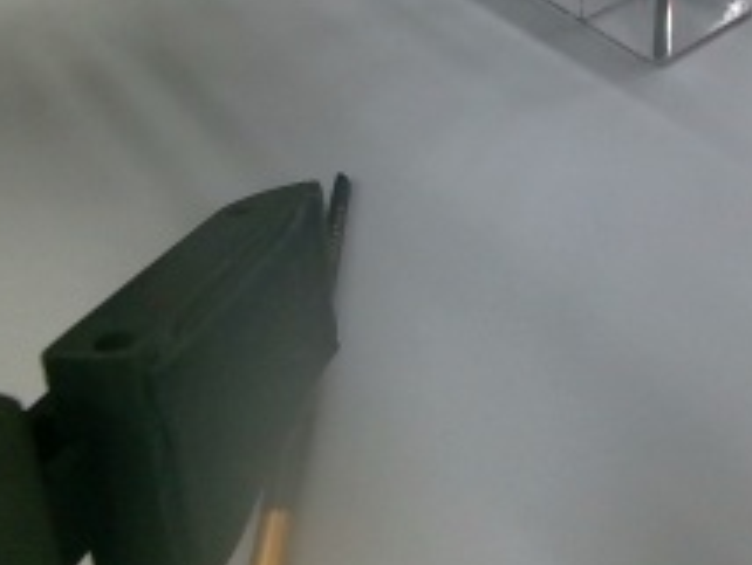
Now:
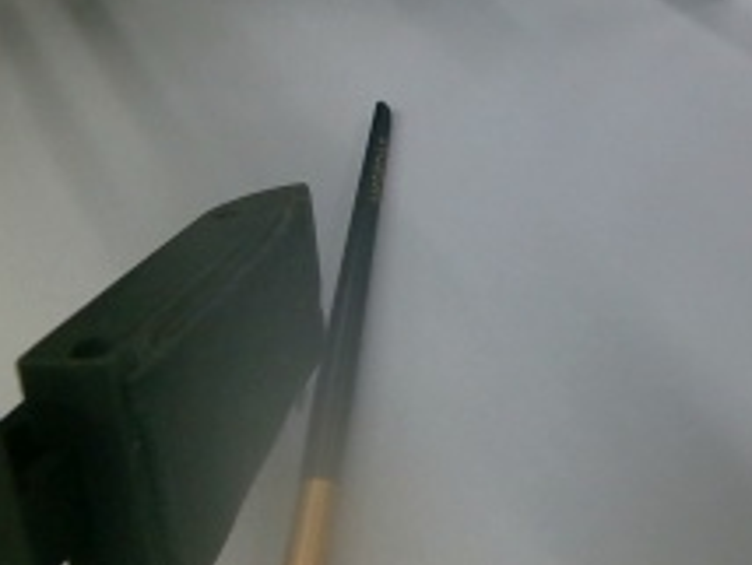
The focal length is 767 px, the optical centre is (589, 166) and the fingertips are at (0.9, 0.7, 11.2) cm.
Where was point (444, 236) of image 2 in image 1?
[399, 289]
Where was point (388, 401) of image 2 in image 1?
[346, 437]
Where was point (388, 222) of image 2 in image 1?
[347, 278]
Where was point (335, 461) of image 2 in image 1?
[295, 492]
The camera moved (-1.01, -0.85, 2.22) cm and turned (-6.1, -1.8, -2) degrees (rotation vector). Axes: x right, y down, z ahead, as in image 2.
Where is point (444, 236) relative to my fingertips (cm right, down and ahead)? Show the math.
Match in image 1: (399, 289)
Lens distortion: small
Corrected for the turn = (399, 289) rotated by (6.1, 1.8, 2) degrees = (424, 200)
Shift in y = 200 - 236 = -36 px
Pixels from centre = 200 - 166 = 34 px
Depth = (focal length * move down - pixels from centre * move ahead) / shift = (767 * (-0.85) - 34 * 2.22) / (-36) = (-651.95 - 75.48) / (-36) = -727.43 / (-36) = 20.2 cm
Right of the camera = (x - centre x) * depth / focal length = (444 - 589) * 20.2 / 767 = -3.8 cm
Down from the camera = (y - centre y) * depth / focal length = (236 - 166) * 20.2 / 767 = 1.8 cm
From the fingertips = (right, down, depth) - fingertips = (-3.8, 1.8, 20.2) - (0.9, 0.7, 11.2) = (-4.7, 1.1, 9.0) cm
Would the fingertips close on that exact spot? no
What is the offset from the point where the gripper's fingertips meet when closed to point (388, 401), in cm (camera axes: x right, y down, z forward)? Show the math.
Match in image 1: (346, 437)
Lens distortion: small
Corrected for the turn = (346, 437) rotated by (6.1, 1.8, 2) degrees = (372, 338)
Shift in y = 338 - 401 = -63 px
Pixels from centre = 338 - 166 = 172 px
Depth = (focal length * move down - pixels from centre * move ahead) / shift = (767 * (-0.85) - 172 * 2.22) / (-63) = (-651.95 - 381.84) / (-63) = -1033.79 / (-63) = 16.4 cm
Right of the camera = (x - centre x) * depth / focal length = (388 - 589) * 16.4 / 767 = -4.3 cm
Down from the camera = (y - centre y) * depth / focal length = (401 - 166) * 16.4 / 767 = 5.0 cm
From the fingertips = (right, down, depth) - fingertips = (-4.3, 5.0, 16.4) - (0.9, 0.7, 11.2) = (-5.2, 4.3, 5.2) cm
Would the fingertips close on that exact spot? no
